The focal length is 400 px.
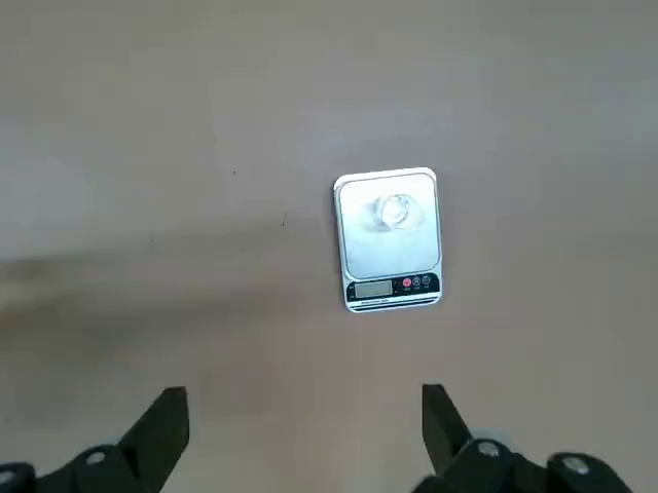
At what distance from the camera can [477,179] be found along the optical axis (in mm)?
591

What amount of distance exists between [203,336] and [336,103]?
0.397 m

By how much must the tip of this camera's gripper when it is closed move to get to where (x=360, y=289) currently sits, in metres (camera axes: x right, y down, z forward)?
(0.053, 0.006, 0.432)

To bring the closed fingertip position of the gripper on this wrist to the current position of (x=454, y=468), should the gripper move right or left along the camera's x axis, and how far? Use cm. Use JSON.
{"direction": "right", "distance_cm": 3.7}

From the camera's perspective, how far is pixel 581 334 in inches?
25.21

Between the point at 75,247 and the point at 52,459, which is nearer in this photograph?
the point at 75,247

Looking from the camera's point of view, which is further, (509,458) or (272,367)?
(272,367)

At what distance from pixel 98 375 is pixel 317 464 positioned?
14.63 inches

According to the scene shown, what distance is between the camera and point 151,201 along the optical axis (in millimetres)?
568

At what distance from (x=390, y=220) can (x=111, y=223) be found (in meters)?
0.398

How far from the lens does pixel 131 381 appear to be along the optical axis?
60.7cm

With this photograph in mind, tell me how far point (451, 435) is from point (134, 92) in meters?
0.593

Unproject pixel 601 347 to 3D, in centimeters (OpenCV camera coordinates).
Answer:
(44.5, 16.3, 64.6)

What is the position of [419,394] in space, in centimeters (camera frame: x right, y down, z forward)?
(14.4, 23.6, 63.9)

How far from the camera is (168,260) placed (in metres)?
0.583

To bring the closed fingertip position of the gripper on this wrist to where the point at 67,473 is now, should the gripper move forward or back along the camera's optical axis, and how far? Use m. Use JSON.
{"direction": "back", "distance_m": 0.065}

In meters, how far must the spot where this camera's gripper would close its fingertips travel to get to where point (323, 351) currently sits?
0.475

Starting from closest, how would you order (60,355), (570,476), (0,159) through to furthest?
(570,476) → (0,159) → (60,355)

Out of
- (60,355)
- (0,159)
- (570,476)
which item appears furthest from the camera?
(60,355)

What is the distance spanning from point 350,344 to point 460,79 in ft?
1.393

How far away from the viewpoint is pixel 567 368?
64.8cm

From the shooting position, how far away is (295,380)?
0.623m

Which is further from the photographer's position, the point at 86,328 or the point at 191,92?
the point at 86,328

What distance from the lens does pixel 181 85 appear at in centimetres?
54.5

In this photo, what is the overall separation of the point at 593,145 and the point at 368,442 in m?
0.580

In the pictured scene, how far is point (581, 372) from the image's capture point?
25.63 inches

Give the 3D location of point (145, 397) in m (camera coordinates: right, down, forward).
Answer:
(-0.286, 0.232, 0.612)
